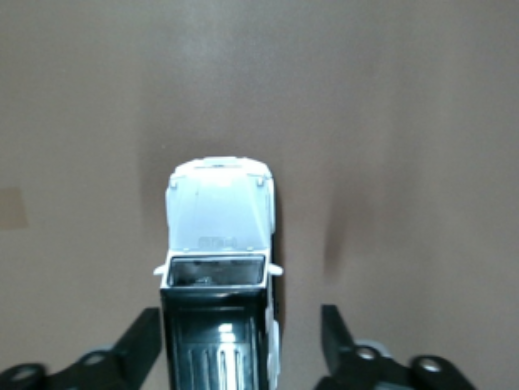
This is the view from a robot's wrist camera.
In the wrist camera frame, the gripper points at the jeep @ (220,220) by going up.
